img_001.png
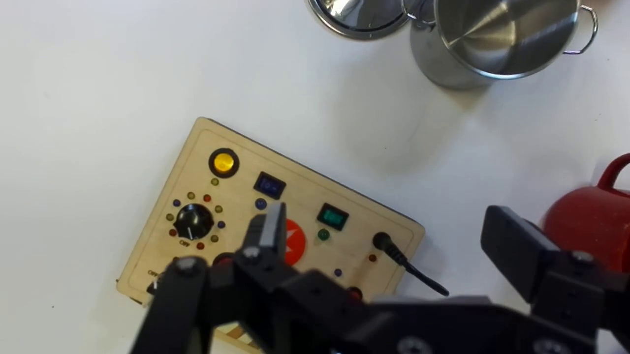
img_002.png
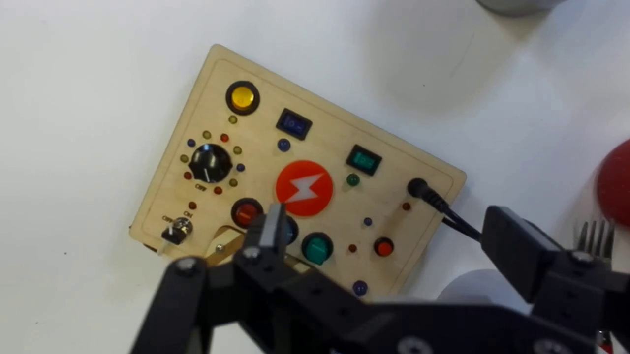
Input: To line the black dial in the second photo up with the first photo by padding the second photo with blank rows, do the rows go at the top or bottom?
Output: top
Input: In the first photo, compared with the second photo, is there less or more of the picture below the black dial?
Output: less
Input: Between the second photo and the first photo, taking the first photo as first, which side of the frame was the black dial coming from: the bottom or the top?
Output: the bottom
